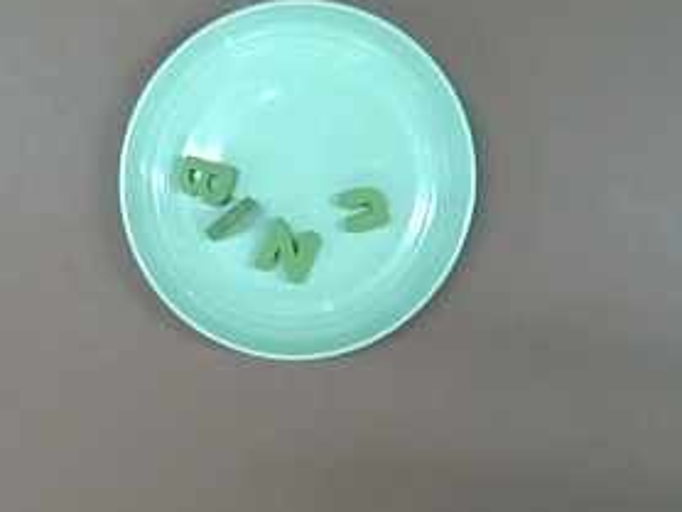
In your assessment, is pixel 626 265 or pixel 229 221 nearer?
pixel 229 221

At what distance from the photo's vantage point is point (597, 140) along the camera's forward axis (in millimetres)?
587

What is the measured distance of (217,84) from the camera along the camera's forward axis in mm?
553

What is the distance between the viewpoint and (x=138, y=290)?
0.57 meters

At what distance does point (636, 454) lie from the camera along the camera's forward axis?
0.60 metres

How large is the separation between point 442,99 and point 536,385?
0.591 feet

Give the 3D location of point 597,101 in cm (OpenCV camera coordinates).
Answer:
(14.4, -8.6, 58.5)

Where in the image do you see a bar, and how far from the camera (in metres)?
(234, 226), 0.562 metres

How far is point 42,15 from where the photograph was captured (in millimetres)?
552

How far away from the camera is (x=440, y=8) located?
57.4cm

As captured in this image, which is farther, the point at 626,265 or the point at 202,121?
the point at 626,265

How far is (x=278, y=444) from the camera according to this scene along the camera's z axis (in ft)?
1.90

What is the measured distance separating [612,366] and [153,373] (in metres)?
0.28

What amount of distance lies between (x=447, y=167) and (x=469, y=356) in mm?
114

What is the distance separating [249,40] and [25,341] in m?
0.22

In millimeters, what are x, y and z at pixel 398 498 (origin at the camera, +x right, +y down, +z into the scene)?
(36, 151, 588)

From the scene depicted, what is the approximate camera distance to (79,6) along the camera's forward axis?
55.4 centimetres
